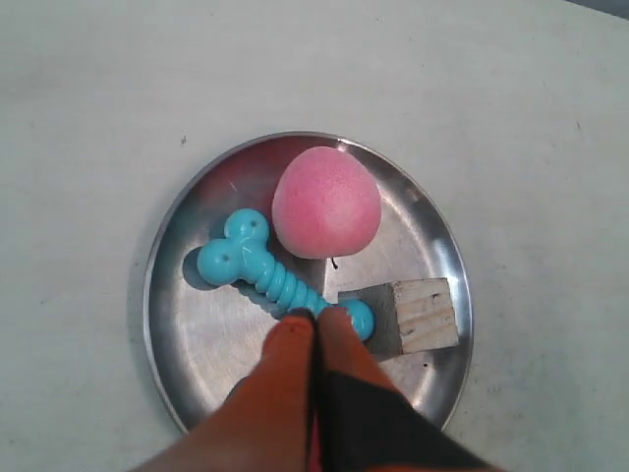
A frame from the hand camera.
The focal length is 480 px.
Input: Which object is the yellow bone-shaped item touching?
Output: The bone-shaped item is blue, not yellow; it touches the block.
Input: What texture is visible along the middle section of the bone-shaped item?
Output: The middle section has a series of rounded ridges.
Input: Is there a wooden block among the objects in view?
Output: Yes, a wooden block is visible.
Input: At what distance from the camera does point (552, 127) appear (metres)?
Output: 0.541 m
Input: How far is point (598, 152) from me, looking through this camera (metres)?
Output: 0.563 m
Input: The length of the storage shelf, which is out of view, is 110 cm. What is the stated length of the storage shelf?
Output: 110 cm.
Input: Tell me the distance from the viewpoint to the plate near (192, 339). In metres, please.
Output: 0.307 m
